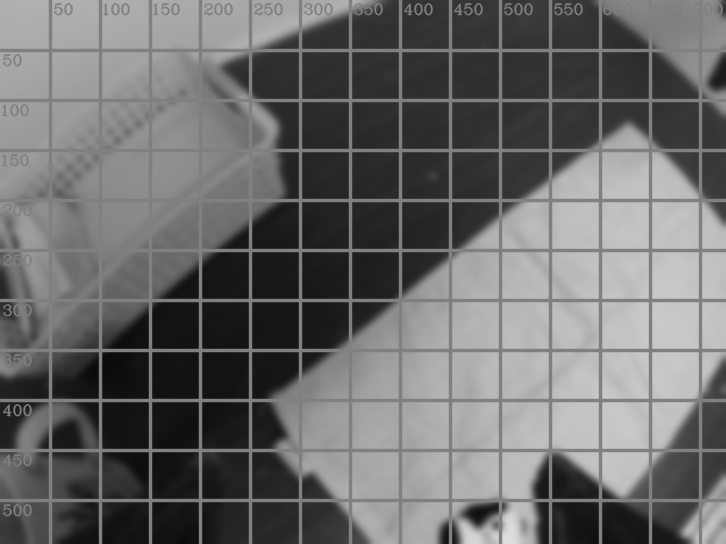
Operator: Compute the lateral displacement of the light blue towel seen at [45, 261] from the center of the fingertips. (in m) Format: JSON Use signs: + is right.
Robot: {"right_m": -0.290}
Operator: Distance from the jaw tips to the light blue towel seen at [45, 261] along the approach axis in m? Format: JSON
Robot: {"answer_m": 0.170}
